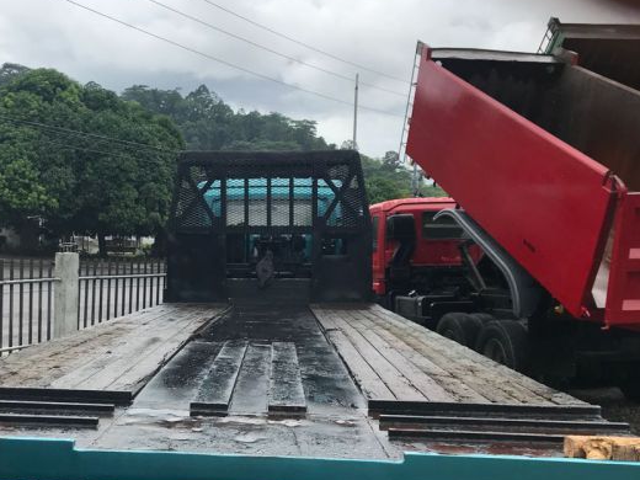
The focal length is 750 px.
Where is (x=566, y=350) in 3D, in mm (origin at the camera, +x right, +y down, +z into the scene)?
(2100, 947, 6616)

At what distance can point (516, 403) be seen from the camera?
8.63ft

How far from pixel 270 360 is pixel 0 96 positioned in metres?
34.2

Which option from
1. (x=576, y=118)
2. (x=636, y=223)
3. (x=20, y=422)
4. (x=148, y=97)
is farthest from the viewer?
(x=148, y=97)

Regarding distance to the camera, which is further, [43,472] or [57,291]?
[57,291]

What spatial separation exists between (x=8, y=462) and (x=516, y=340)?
575 cm

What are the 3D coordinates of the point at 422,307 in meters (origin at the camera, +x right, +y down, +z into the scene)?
(1.25, 0.82, 9.32)

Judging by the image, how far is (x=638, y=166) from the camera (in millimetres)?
7089

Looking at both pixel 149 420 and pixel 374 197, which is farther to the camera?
pixel 374 197

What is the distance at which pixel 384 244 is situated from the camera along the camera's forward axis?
11.0m

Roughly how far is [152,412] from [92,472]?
571 millimetres

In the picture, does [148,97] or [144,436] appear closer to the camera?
[144,436]

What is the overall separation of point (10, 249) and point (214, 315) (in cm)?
3315

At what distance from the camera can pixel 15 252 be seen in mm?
34931

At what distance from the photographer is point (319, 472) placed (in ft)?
5.71

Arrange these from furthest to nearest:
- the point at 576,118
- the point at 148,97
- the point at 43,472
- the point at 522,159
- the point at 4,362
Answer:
the point at 148,97
the point at 576,118
the point at 522,159
the point at 4,362
the point at 43,472

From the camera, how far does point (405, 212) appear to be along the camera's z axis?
1105 cm

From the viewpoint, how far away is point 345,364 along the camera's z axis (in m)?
3.37

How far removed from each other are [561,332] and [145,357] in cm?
434

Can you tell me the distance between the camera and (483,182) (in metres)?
7.00

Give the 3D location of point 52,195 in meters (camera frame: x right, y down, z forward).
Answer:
(-11.33, -1.91, 31.25)

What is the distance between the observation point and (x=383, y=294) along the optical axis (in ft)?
36.0

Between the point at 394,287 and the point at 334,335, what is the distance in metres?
6.59
